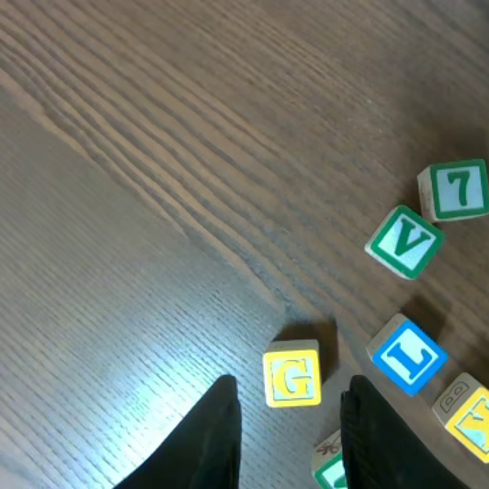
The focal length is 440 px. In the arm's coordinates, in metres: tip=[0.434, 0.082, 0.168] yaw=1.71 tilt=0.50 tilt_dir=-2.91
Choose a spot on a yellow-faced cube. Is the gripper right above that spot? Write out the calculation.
Yellow-faced cube: at (291, 357)
Where the gripper would land: (299, 313)
Error right in the image ≈ -0.004 m
Error up in the image ≈ -0.021 m
Image right, in the arm's axes = (cos(yaw), sin(yaw)) = (cos(1.71), sin(1.71)) = (-0.139, 0.990)
Image up, in the arm's axes = (-sin(yaw), cos(yaw)) = (-0.990, -0.139)
Move = error right · image right + error up · image up = -0.004 · (-0.139, 0.990) + (-0.021) · (-0.990, -0.139) = (0.021, -0.001) m
Target = tip + move = (0.434, 0.082) + (0.021, -0.001) = (0.455, 0.081) m
Length of the move = √(0.021² + (-0.001)²) = 0.021 m
Lined up (within 0.02 m)? 0.021 ≥ 0.02, so no
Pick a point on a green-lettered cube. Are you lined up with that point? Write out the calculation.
Green-lettered cube: at (406, 242)
Where the gripper would land: (299, 313)
Error right in the image ≈ 0.057 m
Error up in the image ≈ 0.042 m
Image right, in the arm's axes = (cos(yaw), sin(yaw)) = (cos(1.71), sin(1.71)) = (-0.139, 0.990)
Image up, in the arm's axes = (-sin(yaw), cos(yaw)) = (-0.990, -0.139)
Move = error right · image right + error up · image up = 0.057 · (-0.139, 0.990) + 0.042 · (-0.990, -0.139) = (-0.050, 0.051) m
Target = tip + move = (0.434, 0.082) + (-0.050, 0.051) = (0.384, 0.133) m
Length of the move = √((-0.050)² + 0.051²) = 0.071 m
Lined up (within 0.02 m)? 0.071 ≥ 0.02, so no
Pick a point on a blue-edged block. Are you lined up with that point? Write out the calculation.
Blue-edged block: at (409, 357)
Where the gripper would land: (299, 313)
Error right in the image ≈ 0.059 m
Error up in the image ≈ -0.018 m
Image right, in the arm's axes = (cos(yaw), sin(yaw)) = (cos(1.71), sin(1.71)) = (-0.139, 0.990)
Image up, in the arm's axes = (-sin(yaw), cos(yaw)) = (-0.990, -0.139)
Move = error right · image right + error up · image up = 0.059 · (-0.139, 0.990) + (-0.018) · (-0.990, -0.139) = (0.010, 0.061) m
Target = tip + move = (0.434, 0.082) + (0.010, 0.061) = (0.444, 0.143) m
Length of the move = √(0.010² + 0.061²) = 0.062 m
Lined up (within 0.02 m)? 0.062 ≥ 0.02, so no
